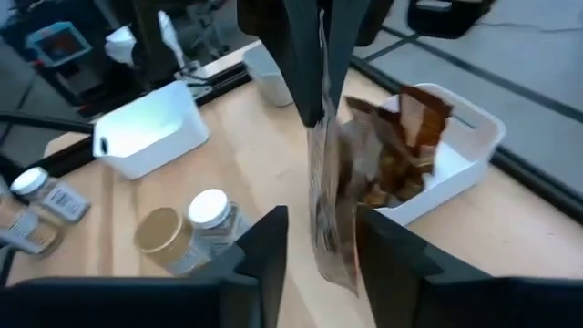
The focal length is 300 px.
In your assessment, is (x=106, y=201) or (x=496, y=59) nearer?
(x=106, y=201)

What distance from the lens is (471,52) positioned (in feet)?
6.193

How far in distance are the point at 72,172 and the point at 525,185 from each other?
0.820 meters

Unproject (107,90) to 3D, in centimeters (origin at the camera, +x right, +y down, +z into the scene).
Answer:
(-164.5, -66.3, 259.9)

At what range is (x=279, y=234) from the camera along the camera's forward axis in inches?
3.13

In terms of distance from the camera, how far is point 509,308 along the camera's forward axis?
0.038m

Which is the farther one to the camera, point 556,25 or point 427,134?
point 556,25

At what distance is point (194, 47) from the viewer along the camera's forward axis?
2992 mm

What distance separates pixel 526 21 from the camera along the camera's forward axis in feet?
6.355

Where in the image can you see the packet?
(332, 214)

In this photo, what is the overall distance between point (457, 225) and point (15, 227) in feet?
2.034

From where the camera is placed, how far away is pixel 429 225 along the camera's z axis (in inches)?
14.01

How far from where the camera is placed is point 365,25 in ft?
0.466

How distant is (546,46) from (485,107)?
65.8 cm

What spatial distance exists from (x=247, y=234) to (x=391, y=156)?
0.252 m

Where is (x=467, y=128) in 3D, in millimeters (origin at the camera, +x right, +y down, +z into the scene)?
(225, -46, 375)

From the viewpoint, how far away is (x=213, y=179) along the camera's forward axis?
50.9 centimetres

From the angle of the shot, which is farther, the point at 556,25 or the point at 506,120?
the point at 556,25
